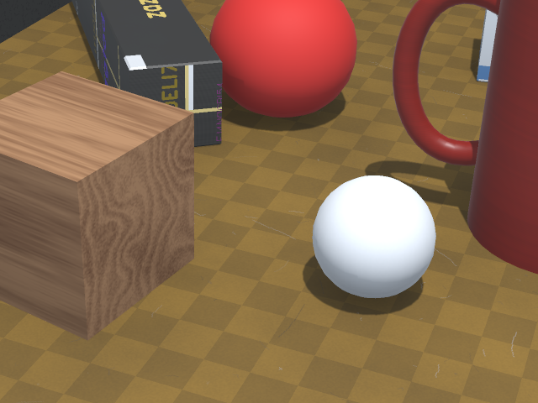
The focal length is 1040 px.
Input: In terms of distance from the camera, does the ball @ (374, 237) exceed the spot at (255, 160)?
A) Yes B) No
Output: B
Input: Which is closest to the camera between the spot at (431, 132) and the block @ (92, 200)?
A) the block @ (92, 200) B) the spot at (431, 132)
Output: A
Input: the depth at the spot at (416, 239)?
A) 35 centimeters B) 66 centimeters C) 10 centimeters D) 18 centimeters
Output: A
